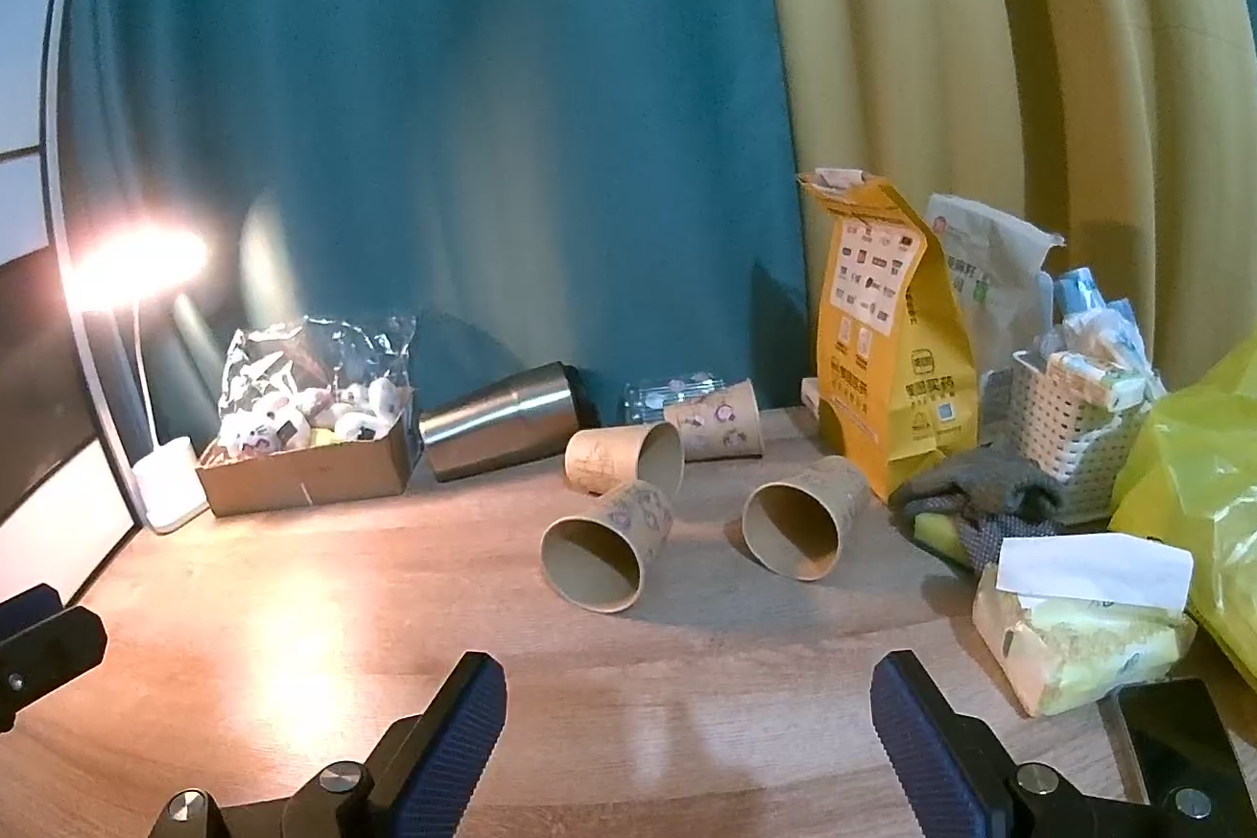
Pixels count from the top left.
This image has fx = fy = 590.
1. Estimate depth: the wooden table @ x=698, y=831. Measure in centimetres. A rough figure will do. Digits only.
25
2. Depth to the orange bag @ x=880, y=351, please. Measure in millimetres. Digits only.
419
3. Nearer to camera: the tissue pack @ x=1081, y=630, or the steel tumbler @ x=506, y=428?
tissue pack
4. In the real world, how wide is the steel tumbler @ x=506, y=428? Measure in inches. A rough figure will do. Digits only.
3
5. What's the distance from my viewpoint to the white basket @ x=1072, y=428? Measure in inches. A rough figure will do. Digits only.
14
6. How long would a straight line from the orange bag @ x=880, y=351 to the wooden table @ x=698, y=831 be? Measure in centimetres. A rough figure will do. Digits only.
35
